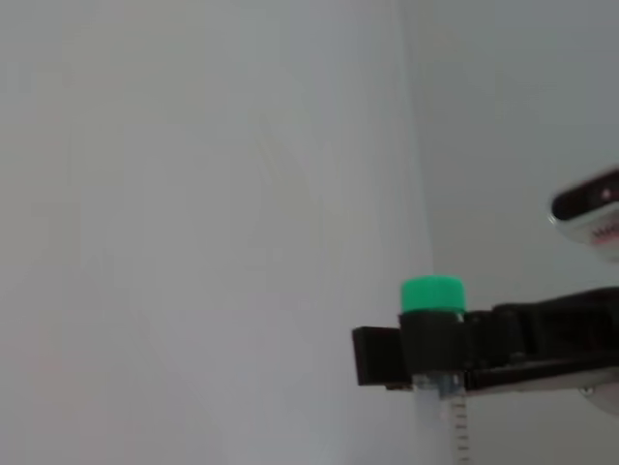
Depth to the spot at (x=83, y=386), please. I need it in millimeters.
317 millimeters or so.
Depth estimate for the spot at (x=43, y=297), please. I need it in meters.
About 0.308 meters.
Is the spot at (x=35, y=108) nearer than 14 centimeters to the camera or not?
no
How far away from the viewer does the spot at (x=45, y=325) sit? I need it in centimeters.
Its depth is about 30.7 centimeters.
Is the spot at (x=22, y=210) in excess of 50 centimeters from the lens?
no
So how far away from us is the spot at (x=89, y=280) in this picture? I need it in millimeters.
Estimated at 331 millimeters.
